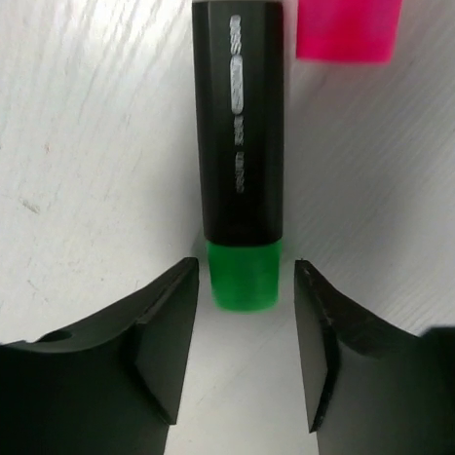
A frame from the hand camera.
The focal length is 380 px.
To bring the tool in line with the pink cap seen at (347, 23), nudge it right.
In the gripper's forward direction, the gap from the tips to the pink cap seen at (347, 23) measures 16 mm.
